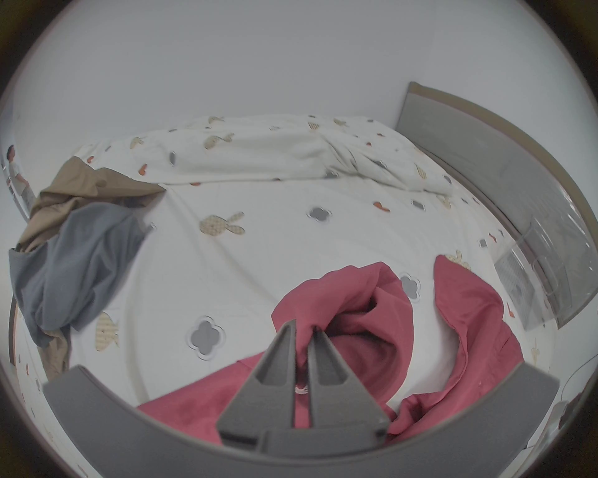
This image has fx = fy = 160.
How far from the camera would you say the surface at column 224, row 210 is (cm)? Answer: About 29.0 cm.
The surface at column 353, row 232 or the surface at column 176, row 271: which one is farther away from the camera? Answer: The surface at column 353, row 232.
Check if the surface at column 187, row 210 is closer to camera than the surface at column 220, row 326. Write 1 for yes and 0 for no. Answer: 0
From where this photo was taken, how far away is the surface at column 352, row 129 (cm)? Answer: About 66.7 cm.
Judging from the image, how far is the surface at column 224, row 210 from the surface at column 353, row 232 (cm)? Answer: About 24.2 cm.
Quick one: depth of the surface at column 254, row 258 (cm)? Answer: About 22.7 cm.
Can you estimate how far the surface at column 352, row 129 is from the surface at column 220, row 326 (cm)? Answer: About 88.3 cm.
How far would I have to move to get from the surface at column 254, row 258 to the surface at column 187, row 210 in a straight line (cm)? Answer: About 18.8 cm.
